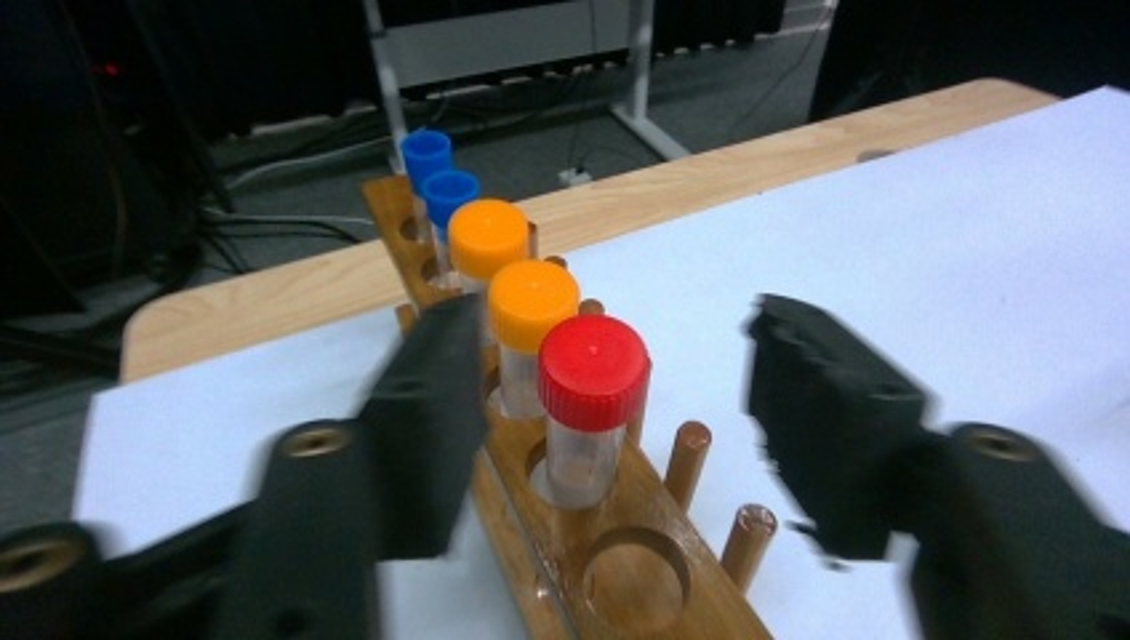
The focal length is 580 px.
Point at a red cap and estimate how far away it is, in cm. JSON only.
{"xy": [595, 364], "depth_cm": 11.0}
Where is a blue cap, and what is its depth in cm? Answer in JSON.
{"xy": [425, 145], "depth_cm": 19.7}
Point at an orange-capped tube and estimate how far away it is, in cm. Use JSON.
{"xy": [534, 292], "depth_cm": 12.9}
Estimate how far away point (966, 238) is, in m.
0.357
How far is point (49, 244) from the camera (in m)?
1.129
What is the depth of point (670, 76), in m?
2.193
